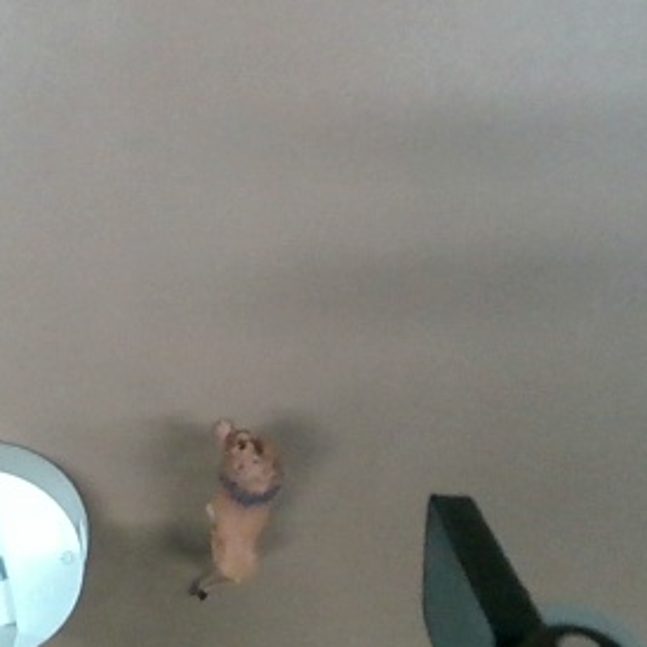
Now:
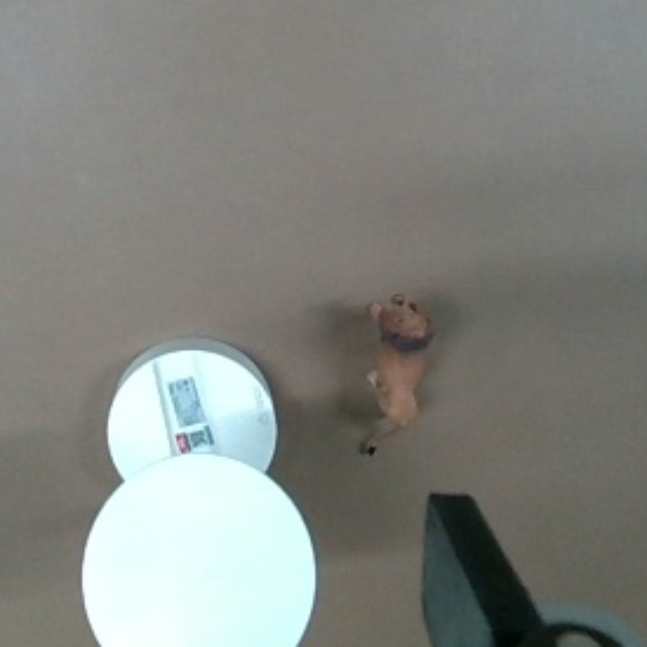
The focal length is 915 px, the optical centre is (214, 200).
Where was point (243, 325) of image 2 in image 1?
[60, 433]
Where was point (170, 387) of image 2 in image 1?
out of view
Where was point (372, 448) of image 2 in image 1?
[204, 592]
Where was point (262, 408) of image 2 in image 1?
[67, 545]
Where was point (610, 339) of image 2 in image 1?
[500, 485]
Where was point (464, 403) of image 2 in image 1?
[320, 545]
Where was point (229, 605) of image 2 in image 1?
out of view
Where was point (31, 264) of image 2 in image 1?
out of view
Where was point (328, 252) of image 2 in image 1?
[171, 355]
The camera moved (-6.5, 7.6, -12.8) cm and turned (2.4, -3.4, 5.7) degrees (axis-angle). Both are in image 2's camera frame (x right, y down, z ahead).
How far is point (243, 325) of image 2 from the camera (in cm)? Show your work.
In image 1: (60, 433)
Lens distortion: small
With the camera's turn undone = (60, 433) rotated by (-2.4, 3.4, -5.7) degrees = (140, 484)
Parallax in y = 484 - 325 = 159 px
Pixels from centre = 484 - 200 = 284 px
Depth = (focal length · move down - pixels from centre · move ahead) / parallax = (915 · 7.6 - 284 · (-12.8)) / 159 = (6954 - (-3635.2)) / 159 = 10589.2 / 159 = 66.6 cm
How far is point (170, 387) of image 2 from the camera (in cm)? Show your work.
In image 1: out of view, so can't triangulate
Estimated depth ≈ 63.7 cm
